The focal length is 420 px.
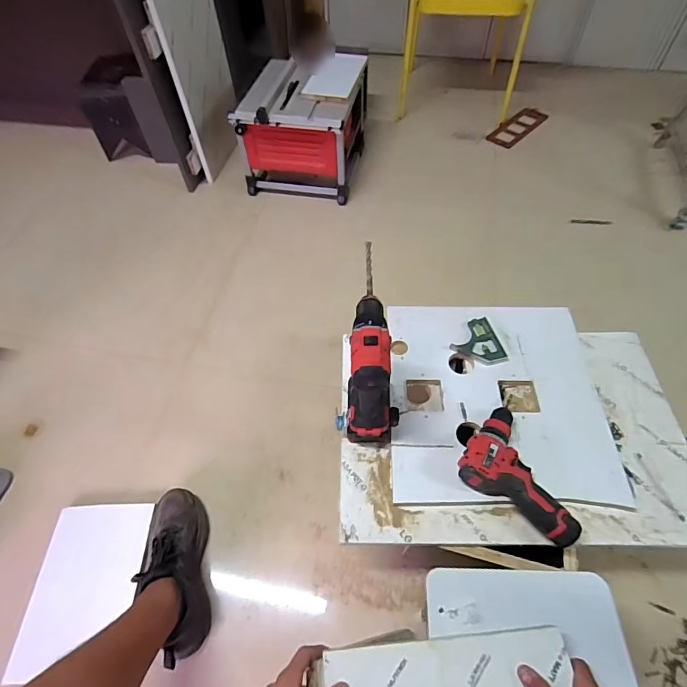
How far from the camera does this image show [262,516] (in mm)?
894

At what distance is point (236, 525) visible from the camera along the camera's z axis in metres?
0.882

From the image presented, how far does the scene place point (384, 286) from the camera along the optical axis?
1307 millimetres

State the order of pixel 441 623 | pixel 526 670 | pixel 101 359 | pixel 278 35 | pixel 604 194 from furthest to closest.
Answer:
pixel 278 35 → pixel 604 194 → pixel 101 359 → pixel 441 623 → pixel 526 670

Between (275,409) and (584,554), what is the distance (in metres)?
0.721

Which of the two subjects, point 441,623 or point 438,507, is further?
point 438,507

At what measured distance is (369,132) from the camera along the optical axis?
5.531 ft

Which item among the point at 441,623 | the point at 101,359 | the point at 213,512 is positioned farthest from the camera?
the point at 101,359

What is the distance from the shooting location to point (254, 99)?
1.254 metres

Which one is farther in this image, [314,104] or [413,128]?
[413,128]

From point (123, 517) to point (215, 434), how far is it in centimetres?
24.6

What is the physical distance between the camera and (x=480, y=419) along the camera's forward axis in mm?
745

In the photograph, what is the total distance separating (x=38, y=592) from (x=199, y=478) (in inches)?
13.18

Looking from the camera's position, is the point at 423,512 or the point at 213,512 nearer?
the point at 423,512

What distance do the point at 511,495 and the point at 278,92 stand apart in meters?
1.258

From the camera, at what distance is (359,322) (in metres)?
0.612

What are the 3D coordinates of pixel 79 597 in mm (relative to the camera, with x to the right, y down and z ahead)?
(-492, 474, 789)

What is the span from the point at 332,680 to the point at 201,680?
354 millimetres

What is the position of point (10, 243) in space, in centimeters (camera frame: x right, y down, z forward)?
(-113.0, -33.8, 143.6)

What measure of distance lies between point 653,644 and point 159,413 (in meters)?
1.092

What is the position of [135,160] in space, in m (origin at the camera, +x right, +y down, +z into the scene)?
(-0.830, -0.731, 1.688)

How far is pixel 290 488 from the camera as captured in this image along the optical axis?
92.3 cm

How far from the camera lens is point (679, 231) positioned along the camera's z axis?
50.89 inches
